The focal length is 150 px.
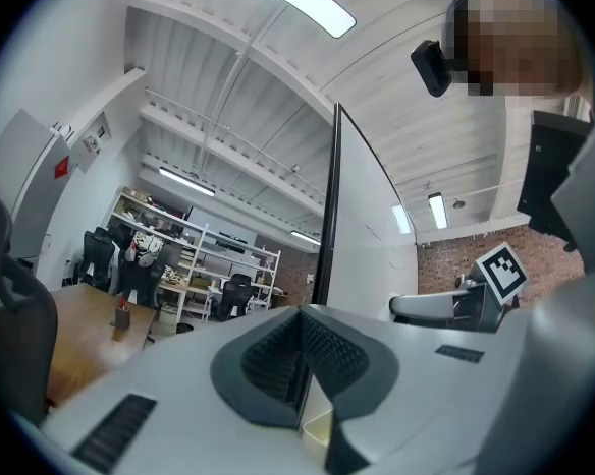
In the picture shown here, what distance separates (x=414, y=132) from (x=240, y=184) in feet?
12.559

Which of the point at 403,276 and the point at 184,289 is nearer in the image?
the point at 403,276

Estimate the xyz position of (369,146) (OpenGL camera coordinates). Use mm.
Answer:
(315, 397, -572)

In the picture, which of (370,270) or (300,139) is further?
(300,139)

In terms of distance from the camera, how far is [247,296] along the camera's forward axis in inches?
113.38

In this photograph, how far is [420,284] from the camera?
3313 mm

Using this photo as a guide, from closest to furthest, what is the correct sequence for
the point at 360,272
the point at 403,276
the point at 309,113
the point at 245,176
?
1. the point at 360,272
2. the point at 403,276
3. the point at 309,113
4. the point at 245,176

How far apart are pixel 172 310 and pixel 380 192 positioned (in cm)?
371.9

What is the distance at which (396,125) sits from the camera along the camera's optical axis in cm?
154.6

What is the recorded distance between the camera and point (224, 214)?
187.04 inches

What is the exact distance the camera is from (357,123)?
66.77 inches

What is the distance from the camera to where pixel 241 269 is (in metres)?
5.608

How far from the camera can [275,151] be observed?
2457mm

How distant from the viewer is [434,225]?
3.411m

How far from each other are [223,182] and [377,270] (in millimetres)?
4329

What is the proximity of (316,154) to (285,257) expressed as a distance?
522.7 cm

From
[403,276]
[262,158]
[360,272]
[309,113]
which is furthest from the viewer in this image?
[262,158]

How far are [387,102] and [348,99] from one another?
483mm

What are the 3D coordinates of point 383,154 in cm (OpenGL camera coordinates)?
(138.1, 133.3, -206.2)

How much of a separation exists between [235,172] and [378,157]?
302.7cm

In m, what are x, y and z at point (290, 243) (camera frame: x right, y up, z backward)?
(-0.265, -0.247, -6.131)

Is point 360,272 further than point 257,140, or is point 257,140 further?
point 257,140

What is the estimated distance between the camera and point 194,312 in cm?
331.7
